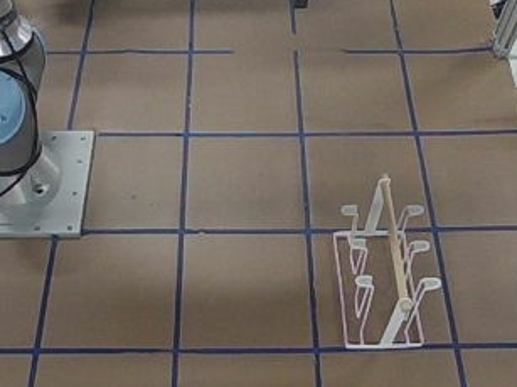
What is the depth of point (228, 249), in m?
1.163
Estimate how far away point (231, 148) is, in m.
1.280
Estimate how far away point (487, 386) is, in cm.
102.8
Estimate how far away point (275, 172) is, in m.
1.252
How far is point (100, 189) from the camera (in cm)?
123.1
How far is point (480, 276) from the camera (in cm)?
112.8
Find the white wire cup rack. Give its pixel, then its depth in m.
(381, 293), 1.112 m
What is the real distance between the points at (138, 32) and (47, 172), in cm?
47.6
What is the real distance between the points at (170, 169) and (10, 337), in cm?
44.9
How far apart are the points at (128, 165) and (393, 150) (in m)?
0.543
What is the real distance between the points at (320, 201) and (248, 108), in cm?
28.6
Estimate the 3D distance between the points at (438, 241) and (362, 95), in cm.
39.2
